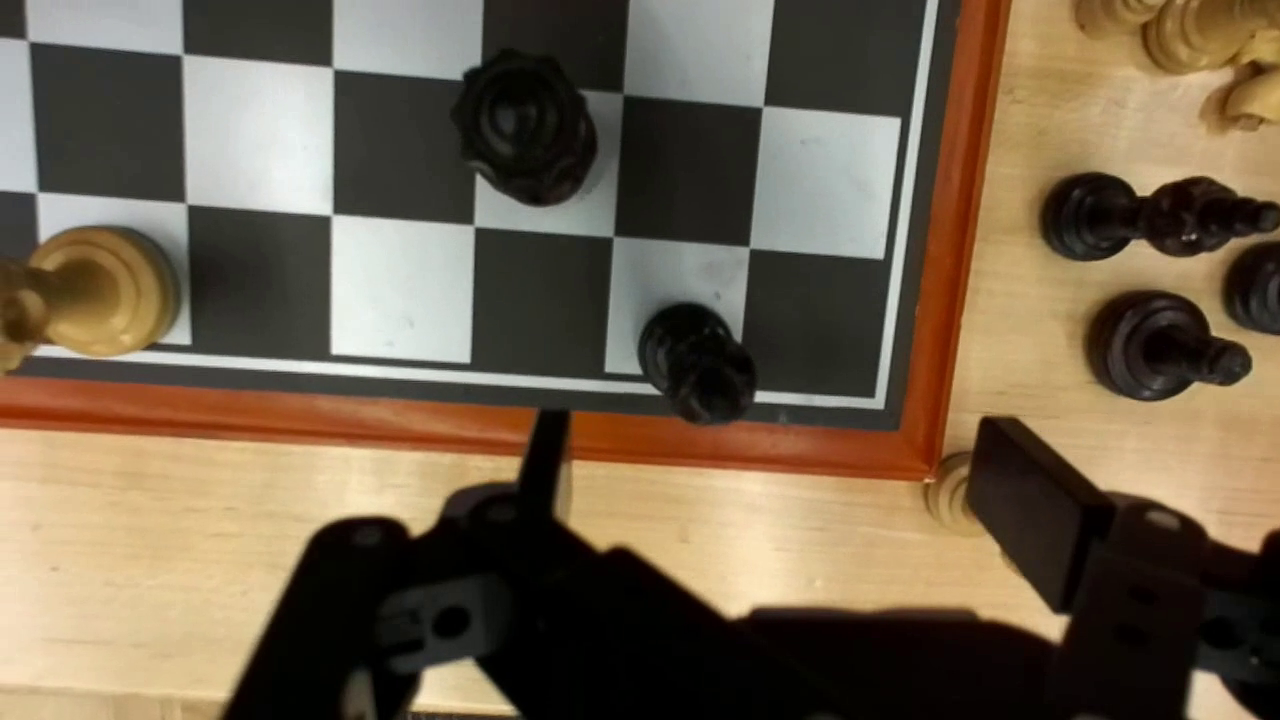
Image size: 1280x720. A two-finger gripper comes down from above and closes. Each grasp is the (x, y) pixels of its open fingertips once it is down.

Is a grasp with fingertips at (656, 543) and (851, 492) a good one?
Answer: No

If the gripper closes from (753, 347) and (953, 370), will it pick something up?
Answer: No

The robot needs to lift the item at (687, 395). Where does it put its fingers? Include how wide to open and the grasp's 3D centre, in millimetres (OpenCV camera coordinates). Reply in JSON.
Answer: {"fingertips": [[622, 398], [764, 308]], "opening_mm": 45, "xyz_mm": [13, -2, 196]}

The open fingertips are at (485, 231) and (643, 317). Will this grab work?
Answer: No

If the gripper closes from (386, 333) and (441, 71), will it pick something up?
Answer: No

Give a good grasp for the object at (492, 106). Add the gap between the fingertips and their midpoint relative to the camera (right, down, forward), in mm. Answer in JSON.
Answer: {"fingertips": [[455, 208], [608, 62]], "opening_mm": 49, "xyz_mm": [-26, -53, 172]}

